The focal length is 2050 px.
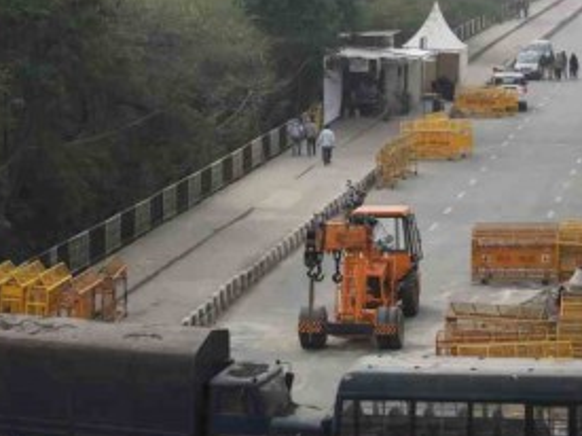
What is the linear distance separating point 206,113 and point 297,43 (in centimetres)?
706

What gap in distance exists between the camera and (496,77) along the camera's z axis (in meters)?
76.5

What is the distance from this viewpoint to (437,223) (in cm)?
4822

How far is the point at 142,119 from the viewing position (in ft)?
175

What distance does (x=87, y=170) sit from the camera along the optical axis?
50.7 meters

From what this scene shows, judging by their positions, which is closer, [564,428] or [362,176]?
[564,428]

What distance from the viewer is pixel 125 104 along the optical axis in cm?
5327

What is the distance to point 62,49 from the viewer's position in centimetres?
4922

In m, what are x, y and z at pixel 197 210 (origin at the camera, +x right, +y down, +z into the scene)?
(-2.28, -0.18, 50.40)

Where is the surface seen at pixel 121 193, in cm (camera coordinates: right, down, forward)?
(-431, -62, 5249)

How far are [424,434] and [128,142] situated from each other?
2963 cm

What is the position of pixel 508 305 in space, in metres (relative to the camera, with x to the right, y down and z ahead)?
(3.63, 1.46, 34.08)

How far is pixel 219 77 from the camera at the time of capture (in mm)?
61092

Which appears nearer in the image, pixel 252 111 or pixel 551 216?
pixel 551 216

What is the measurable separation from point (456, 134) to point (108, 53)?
1306cm

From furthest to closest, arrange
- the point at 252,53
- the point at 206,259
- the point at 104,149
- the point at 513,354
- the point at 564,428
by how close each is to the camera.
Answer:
the point at 252,53 > the point at 104,149 > the point at 206,259 > the point at 513,354 > the point at 564,428

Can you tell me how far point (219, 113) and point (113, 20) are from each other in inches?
496

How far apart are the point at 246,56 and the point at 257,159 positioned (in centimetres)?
531

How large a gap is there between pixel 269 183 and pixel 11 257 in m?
10.1

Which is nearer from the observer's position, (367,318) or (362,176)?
(367,318)

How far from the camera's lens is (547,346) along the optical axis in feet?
101

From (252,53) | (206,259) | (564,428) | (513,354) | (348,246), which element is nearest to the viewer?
(564,428)

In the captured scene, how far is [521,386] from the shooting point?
24.2m
